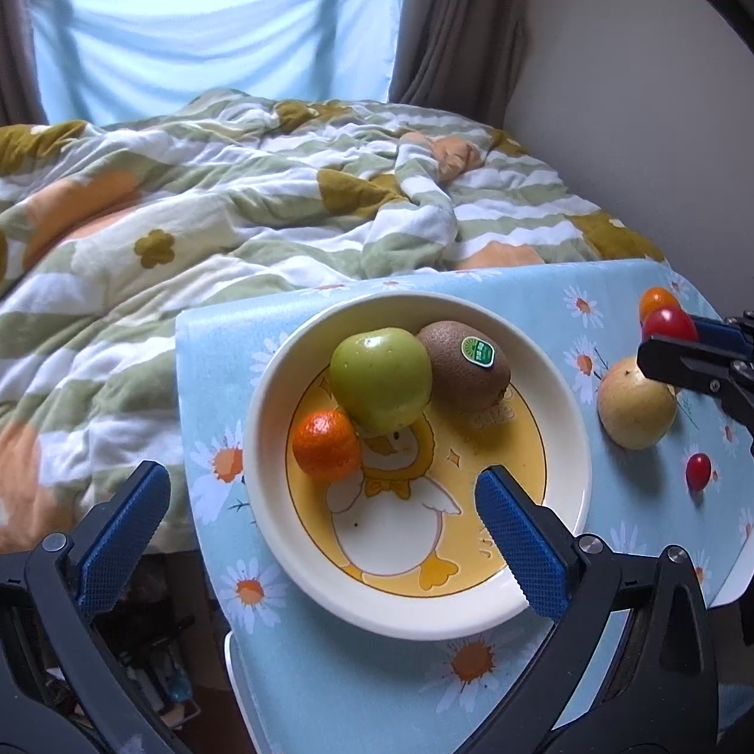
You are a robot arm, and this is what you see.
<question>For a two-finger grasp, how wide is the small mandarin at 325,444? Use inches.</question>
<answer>Approximately 1.2 inches</answer>
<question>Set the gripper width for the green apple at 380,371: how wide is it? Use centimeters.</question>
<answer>Approximately 5.2 centimeters</answer>
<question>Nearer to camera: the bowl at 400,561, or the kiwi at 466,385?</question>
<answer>The bowl</answer>
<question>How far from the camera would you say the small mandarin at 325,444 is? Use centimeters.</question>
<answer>Approximately 16.6 centimeters</answer>
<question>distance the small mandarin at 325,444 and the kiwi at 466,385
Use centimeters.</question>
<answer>Approximately 8.7 centimeters</answer>
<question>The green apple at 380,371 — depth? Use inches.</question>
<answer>Approximately 6.8 inches</answer>
